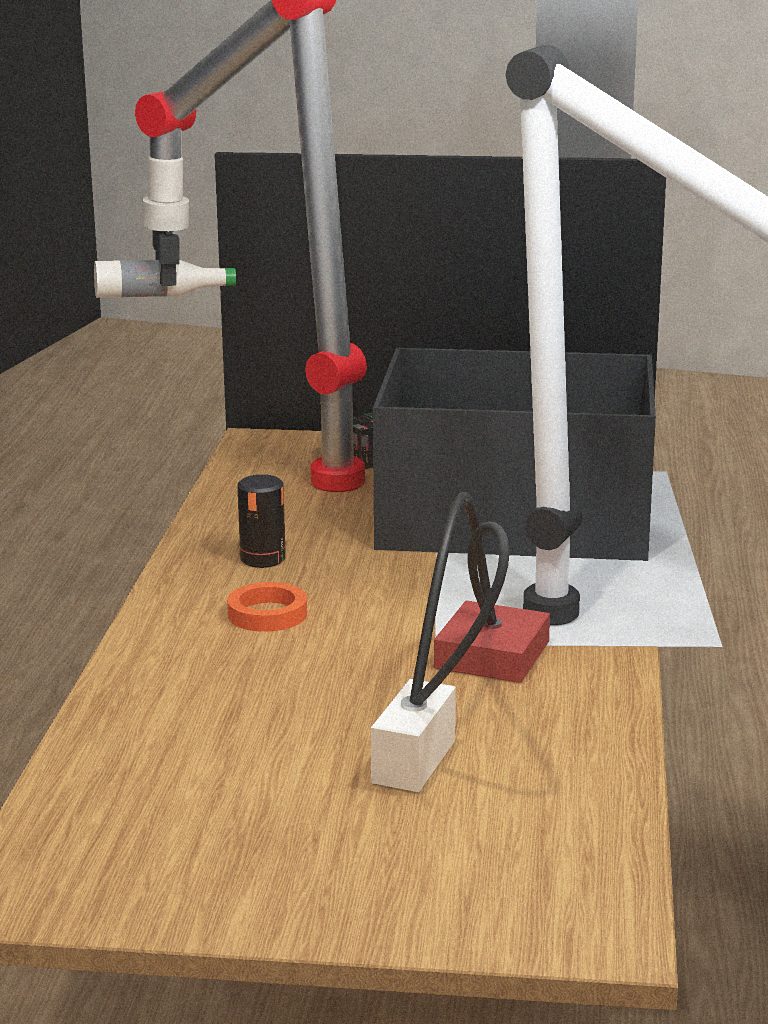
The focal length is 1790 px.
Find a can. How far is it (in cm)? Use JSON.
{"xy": [261, 520], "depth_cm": 255.5}
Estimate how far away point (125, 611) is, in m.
2.452
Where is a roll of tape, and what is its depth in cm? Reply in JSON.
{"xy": [267, 617], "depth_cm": 238.2}
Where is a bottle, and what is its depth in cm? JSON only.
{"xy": [149, 278], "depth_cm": 294.5}
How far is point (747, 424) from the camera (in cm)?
536.1
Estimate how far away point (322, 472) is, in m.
2.855
